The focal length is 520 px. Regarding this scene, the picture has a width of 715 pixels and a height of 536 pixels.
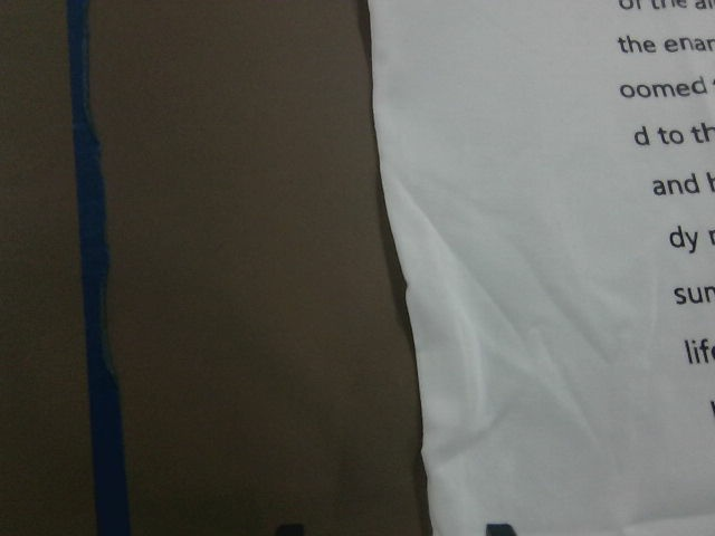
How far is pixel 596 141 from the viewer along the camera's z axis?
8.38 inches

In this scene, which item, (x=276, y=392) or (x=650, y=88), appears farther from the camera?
(x=650, y=88)

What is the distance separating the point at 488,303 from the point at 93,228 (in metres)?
0.147

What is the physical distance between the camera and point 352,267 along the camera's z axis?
19.2 cm

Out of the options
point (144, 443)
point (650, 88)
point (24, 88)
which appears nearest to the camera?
point (144, 443)

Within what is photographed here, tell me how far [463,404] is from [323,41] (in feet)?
0.509

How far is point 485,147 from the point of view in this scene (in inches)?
8.20

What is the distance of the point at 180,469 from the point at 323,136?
131 millimetres

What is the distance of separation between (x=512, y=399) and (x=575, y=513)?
4.2 cm

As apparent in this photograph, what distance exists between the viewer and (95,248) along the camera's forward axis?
18.7 cm

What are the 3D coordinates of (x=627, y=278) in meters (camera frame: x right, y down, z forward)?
(0.103, 0.003, 0.198)

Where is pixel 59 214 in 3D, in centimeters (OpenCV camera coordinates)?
(-10.9, -2.0, 18.9)

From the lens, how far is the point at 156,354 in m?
0.179

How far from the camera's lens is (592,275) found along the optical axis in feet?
0.648

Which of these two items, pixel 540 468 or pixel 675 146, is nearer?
pixel 540 468

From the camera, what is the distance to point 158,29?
212mm

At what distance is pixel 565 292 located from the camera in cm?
19.5

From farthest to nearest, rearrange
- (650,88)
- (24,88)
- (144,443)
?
1. (650,88)
2. (24,88)
3. (144,443)

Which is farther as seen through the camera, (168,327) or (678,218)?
(678,218)

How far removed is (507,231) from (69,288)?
0.161 meters

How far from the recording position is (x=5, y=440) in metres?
0.168

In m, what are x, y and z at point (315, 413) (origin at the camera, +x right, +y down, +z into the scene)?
(-0.015, 0.049, 0.178)

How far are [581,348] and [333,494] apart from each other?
102mm
